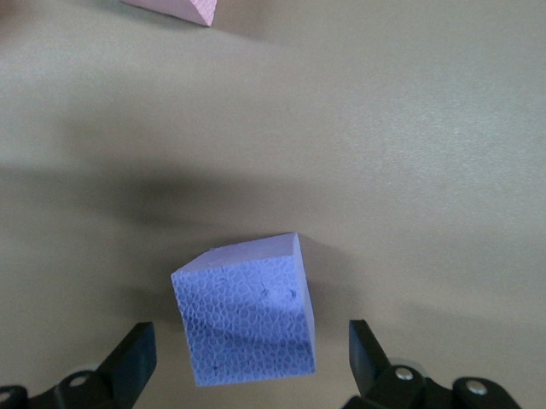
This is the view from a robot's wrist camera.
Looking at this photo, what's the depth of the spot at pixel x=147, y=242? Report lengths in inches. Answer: 8.6 in.
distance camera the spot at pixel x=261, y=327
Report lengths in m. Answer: 0.154 m, roughly.
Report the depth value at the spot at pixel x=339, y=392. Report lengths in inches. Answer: Depth: 8.6 in.
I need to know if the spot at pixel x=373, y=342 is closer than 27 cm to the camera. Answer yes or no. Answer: Yes.
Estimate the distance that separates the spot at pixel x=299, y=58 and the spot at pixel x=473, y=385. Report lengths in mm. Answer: That's roughly 179 mm.
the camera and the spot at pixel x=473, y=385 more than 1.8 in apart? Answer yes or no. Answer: Yes.
